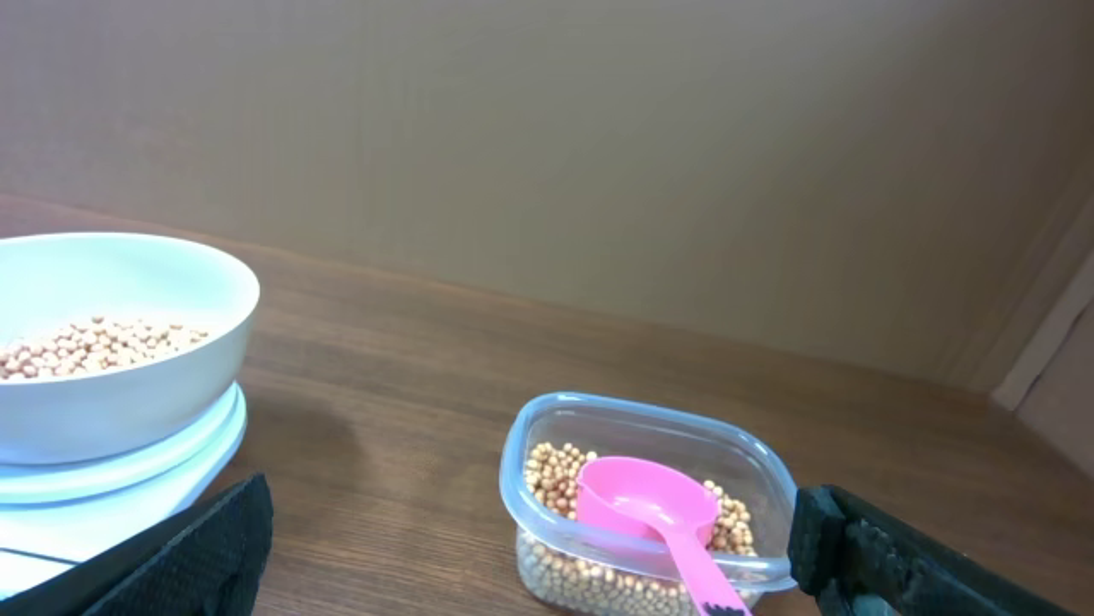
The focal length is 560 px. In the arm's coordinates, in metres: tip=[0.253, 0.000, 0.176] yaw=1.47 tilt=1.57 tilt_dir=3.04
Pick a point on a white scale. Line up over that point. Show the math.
White scale: at (77, 505)
Where the gripper would land: below the image
Error right in the image ≈ -0.194 m
Error up in the image ≈ 0.125 m
Image right, in the arm's axes = (cos(yaw), sin(yaw)) = (cos(1.47), sin(1.47)) = (0.101, 0.995)
Image up, in the arm's axes = (-sin(yaw), cos(yaw)) = (-0.995, 0.101)
Move = error right * image right + error up * image up = -0.194 * (0.101, 0.995) + 0.125 * (-0.995, 0.101) = (-0.144, -0.180) m
Goal = tip + move = (0.253, 0.000) + (-0.144, -0.180) = (0.109, -0.180) m
Length of the move = sqrt((-0.144)^2 + (-0.180)^2) = 0.231 m
Lined up to begin with (within 0.02 m)? 0.231 >= 0.02, so no
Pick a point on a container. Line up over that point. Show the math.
Container: at (599, 572)
Where the gripper would land: below the image
Error right in the image ≈ 0.057 m
Error up in the image ≈ 0.115 m
Image right, in the arm's axes = (cos(yaw), sin(yaw)) = (cos(1.47), sin(1.47)) = (0.101, 0.995)
Image up, in the arm's axes = (-sin(yaw), cos(yaw)) = (-0.995, 0.101)
Move = error right * image right + error up * image up = 0.057 * (0.101, 0.995) + 0.115 * (-0.995, 0.101) = (-0.109, 0.068) m
Goal = tip + move = (0.253, 0.000) + (-0.109, 0.068) = (0.144, 0.068) m
Length of the move = sqrt((-0.109)^2 + 0.068^2) = 0.128 m
Lined up to begin with (within 0.02 m)? 0.128 >= 0.02, so no
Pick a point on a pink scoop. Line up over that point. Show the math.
Pink scoop: at (640, 498)
Where the gripper would land: below the image
Error right in the image ≈ 0.088 m
Error up in the image ≈ 0.176 m
Image right, in the arm's axes = (cos(yaw), sin(yaw)) = (cos(1.47), sin(1.47)) = (0.101, 0.995)
Image up, in the arm's axes = (-sin(yaw), cos(yaw)) = (-0.995, 0.101)
Move = error right * image right + error up * image up = 0.088 * (0.101, 0.995) + 0.176 * (-0.995, 0.101) = (-0.166, 0.105) m
Goal = tip + move = (0.253, 0.000) + (-0.166, 0.105) = (0.087, 0.105) m
Length of the move = sqrt((-0.166)^2 + 0.105^2) = 0.196 m
Lined up to begin with (within 0.02 m)? 0.196 >= 0.02, so no
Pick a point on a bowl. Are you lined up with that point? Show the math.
Bowl: at (77, 276)
Where the gripper would land: below the image
Error right in the image ≈ -0.275 m
Error up in the image ≈ 0.247 m
Image right, in the arm's axes = (cos(yaw), sin(yaw)) = (cos(1.47), sin(1.47)) = (0.101, 0.995)
Image up, in the arm's axes = (-sin(yaw), cos(yaw)) = (-0.995, 0.101)
Move = error right * image right + error up * image up = -0.275 * (0.101, 0.995) + 0.247 * (-0.995, 0.101) = (-0.274, -0.249) m
Goal = tip + move = (0.253, 0.000) + (-0.274, -0.249) = (-0.021, -0.249) m
Length of the move = sqrt((-0.274)^2 + (-0.249)^2) = 0.370 m
Lined up (within 0.02 m)? 0.370 >= 0.02, so no
